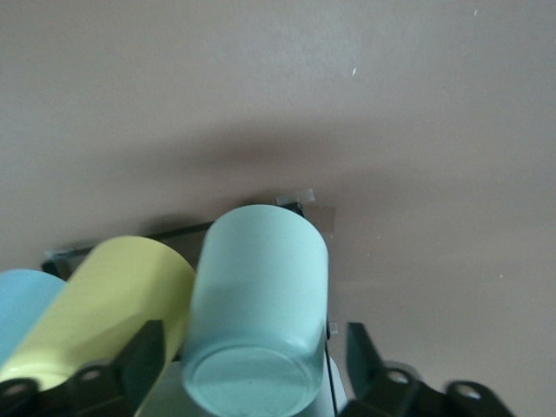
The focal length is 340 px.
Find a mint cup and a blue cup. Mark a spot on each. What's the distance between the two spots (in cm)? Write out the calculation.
Mint cup: pixel (255, 296), depth ≈ 14.2 cm
Blue cup: pixel (26, 303), depth ≈ 18.5 cm
Offset in the image plane ≈ 13.2 cm
Depth offset = 18.5 - 14.2 = 4.3 cm
Distance = √(offset in the image plane² + depth offset²) = √(13.2² + 4.3²) = 13.9 cm
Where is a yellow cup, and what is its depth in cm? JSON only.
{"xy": [112, 296], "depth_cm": 16.0}
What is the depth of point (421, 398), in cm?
10.3
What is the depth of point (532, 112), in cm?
25.3
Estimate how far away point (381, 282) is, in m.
0.300
